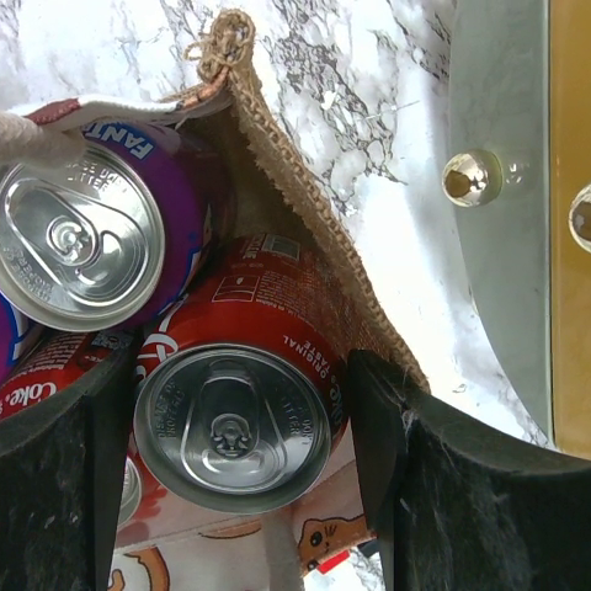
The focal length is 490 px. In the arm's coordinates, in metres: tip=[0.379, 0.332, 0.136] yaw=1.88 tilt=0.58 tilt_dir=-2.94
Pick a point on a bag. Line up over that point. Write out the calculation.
Bag: pixel (150, 548)
Where the gripper would land: (244, 357)
Gap right in the picture ≈ -0.033 m
Gap up in the picture ≈ -0.066 m
Picture right, in the arm's axes = (cos(yaw), sin(yaw)) = (cos(1.88), sin(1.88)) = (-0.304, 0.953)
Picture up, in the arm's axes = (-sin(yaw), cos(yaw)) = (-0.953, -0.304)
Move = gap right · picture right + gap up · picture up = -0.033 · (-0.304, 0.953) + (-0.066) · (-0.953, -0.304) = (0.073, -0.011) m
Target = tip + move = (0.379, 0.332) + (0.073, -0.011) = (0.452, 0.321) m
Length of the move = √(0.073² + (-0.011)²) = 0.074 m
Lined up before the move (within 0.02 m)? 0.074 ≥ 0.02, so no
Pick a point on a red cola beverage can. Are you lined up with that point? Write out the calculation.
Red cola beverage can: pixel (241, 418)
Where the gripper would land: (244, 357)
Gap right in the picture ≈ -0.002 m
Gap up in the picture ≈ -0.004 m
Picture right, in the arm's axes = (cos(yaw), sin(yaw)) = (cos(1.88), sin(1.88)) = (-0.304, 0.953)
Picture up, in the arm's axes = (-sin(yaw), cos(yaw)) = (-0.953, -0.304)
Move = gap right · picture right + gap up · picture up = -0.002 · (-0.304, 0.953) + (-0.004) · (-0.953, -0.304) = (0.004, -0.001) m
Target = tip + move = (0.379, 0.332) + (0.004, -0.001) = (0.383, 0.331) m
Length of the move = √(0.004² + (-0.001)²) = 0.004 m
Lined up (within 0.02 m)? 0.004 < 0.02, so yes
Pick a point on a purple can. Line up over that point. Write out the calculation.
Purple can: pixel (90, 245)
Where the gripper would land: (244, 357)
Gap right in the picture ≈ -0.041 m
Gap up in the picture ≈ 0.037 m
Picture right, in the arm's axes = (cos(yaw), sin(yaw)) = (cos(1.88), sin(1.88)) = (-0.304, 0.953)
Picture up, in the arm's axes = (-sin(yaw), cos(yaw)) = (-0.953, -0.304)
Move = gap right · picture right + gap up · picture up = -0.041 · (-0.304, 0.953) + 0.037 · (-0.953, -0.304) = (-0.023, -0.050) m
Target = tip + move = (0.379, 0.332) + (-0.023, -0.050) = (0.356, 0.282) m
Length of the move = √((-0.023)² + (-0.050)²) = 0.055 m
Lined up before the move (within 0.02 m)? 0.055 ≥ 0.02, so no
